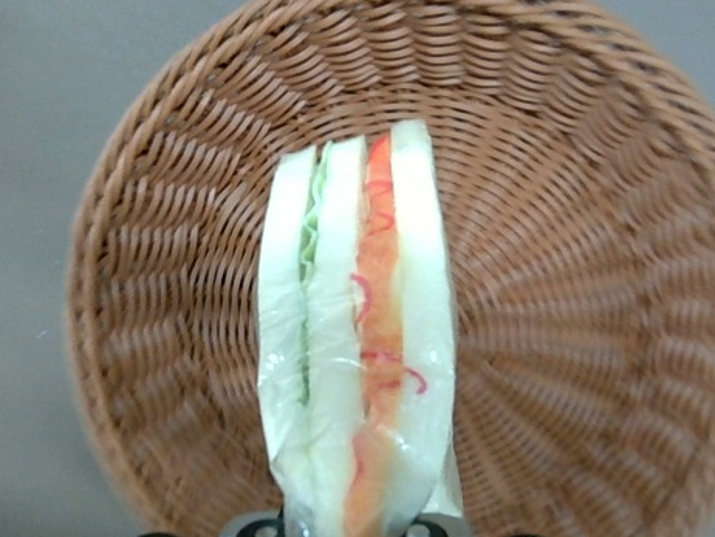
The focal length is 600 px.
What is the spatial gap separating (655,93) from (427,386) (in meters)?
0.158

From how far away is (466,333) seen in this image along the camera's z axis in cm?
28.2

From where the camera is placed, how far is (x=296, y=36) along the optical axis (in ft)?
0.806

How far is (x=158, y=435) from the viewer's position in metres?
0.281

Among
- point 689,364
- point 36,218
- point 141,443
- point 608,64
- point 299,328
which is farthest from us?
point 36,218

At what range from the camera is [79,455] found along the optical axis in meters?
0.327

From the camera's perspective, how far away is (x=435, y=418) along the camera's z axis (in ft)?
0.431

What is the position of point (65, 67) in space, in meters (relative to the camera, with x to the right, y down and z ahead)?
(-0.141, -0.098, 0.308)

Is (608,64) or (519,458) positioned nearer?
(608,64)

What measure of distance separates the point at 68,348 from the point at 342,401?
0.179 metres

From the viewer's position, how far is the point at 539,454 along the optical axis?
28.2 cm

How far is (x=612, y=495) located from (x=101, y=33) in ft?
1.070

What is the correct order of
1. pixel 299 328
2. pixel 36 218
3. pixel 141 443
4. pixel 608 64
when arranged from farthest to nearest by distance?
1. pixel 36 218
2. pixel 141 443
3. pixel 608 64
4. pixel 299 328

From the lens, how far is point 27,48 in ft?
1.014

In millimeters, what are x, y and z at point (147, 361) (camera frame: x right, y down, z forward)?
(-96, 43, 283)

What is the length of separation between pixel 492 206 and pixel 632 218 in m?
0.063

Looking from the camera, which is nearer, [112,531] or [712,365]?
[712,365]

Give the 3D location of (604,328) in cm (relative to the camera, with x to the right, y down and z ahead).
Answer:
(11.5, 2.8, 27.1)

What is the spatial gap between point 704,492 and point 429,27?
0.221 meters

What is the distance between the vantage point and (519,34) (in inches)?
9.25

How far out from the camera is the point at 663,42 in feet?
0.898

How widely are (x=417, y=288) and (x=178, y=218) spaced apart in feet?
0.555
